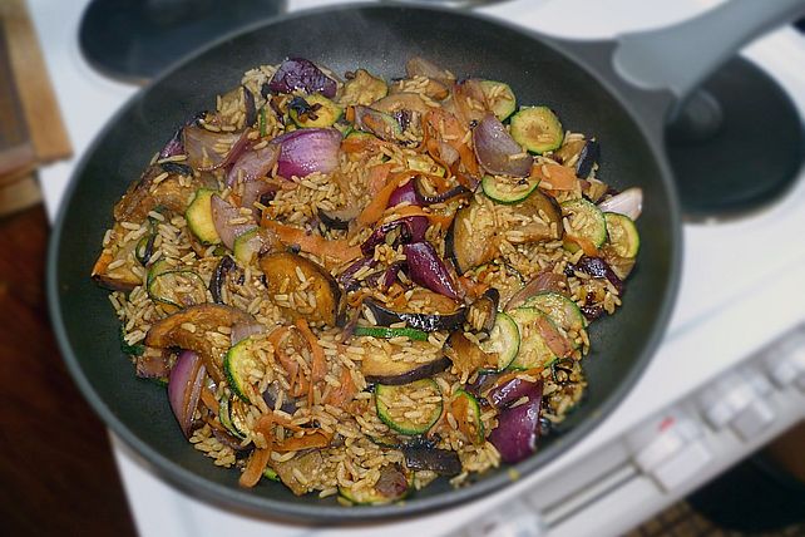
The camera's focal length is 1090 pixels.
How much length does the browned vegetable piece @ (487, 230) have?
Answer: 0.052 meters.
Tell me if the green zucchini slice @ (400, 410) would slide into a 0.04 meters opening without touching the sides.
Answer: Yes.
